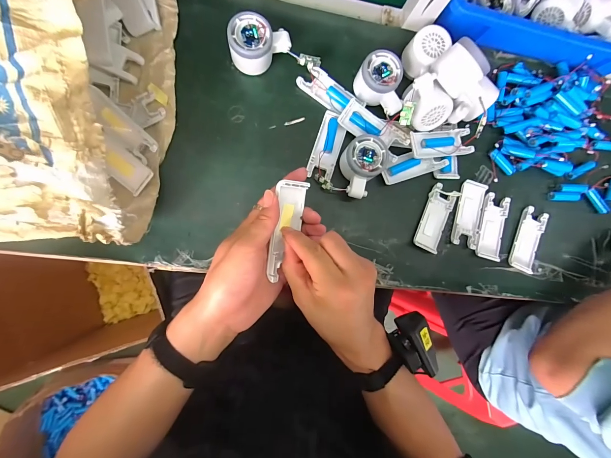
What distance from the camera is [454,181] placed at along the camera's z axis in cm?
45.3

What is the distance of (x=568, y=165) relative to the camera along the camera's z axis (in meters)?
0.470

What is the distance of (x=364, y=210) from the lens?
438mm

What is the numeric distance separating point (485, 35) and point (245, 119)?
38.9 cm

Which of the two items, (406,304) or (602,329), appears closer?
(602,329)

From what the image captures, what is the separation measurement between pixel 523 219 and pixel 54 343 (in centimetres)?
143.5

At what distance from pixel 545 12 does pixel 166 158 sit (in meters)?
0.644

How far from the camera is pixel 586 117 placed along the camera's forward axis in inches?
19.22

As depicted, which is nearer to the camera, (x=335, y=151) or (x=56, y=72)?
(x=56, y=72)

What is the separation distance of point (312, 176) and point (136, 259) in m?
0.267

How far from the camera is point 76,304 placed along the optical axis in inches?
41.69

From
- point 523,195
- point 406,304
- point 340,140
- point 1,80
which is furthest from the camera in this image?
point 406,304

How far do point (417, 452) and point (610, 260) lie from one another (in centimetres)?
49.5

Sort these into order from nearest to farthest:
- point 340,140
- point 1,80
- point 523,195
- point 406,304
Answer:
point 1,80
point 340,140
point 523,195
point 406,304

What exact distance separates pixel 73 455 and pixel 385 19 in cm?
67.4

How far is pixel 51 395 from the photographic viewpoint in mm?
856

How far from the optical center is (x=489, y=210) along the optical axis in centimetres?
46.0

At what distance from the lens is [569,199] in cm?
48.0

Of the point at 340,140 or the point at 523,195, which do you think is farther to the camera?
the point at 523,195

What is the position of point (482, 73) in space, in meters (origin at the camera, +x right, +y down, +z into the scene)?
(0.237, -0.209, 0.380)

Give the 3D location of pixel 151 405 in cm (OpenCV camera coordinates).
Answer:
(-14.6, 16.8, 26.9)

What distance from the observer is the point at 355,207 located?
1.429ft

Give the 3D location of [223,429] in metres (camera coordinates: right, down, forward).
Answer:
(-0.085, 0.207, 0.293)
